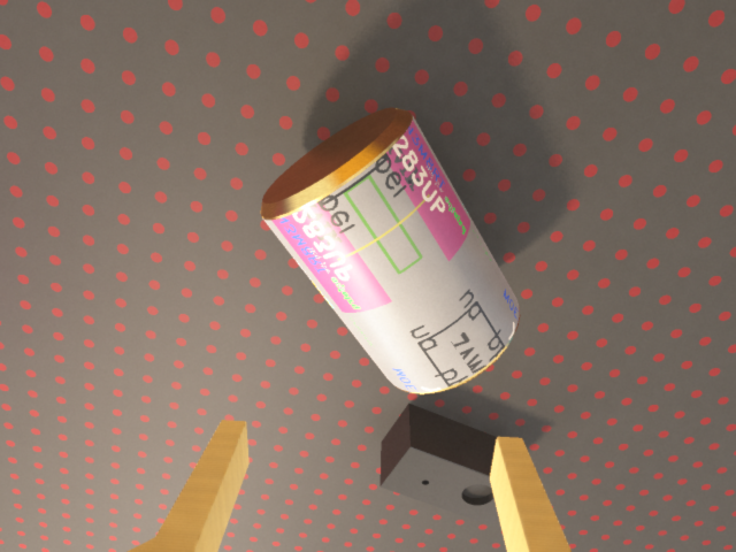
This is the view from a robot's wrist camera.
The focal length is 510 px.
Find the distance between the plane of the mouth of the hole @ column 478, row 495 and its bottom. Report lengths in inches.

0.2

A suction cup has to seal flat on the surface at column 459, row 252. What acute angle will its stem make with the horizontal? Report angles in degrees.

39

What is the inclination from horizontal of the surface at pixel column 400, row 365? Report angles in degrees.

27

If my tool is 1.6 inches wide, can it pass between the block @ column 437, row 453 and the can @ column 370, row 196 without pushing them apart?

Yes.

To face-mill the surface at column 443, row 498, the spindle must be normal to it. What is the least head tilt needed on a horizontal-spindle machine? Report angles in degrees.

90

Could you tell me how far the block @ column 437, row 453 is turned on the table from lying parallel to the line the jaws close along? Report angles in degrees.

23

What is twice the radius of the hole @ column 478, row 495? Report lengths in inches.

0.8

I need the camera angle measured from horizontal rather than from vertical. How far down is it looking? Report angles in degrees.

60

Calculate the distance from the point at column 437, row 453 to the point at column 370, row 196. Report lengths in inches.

7.2

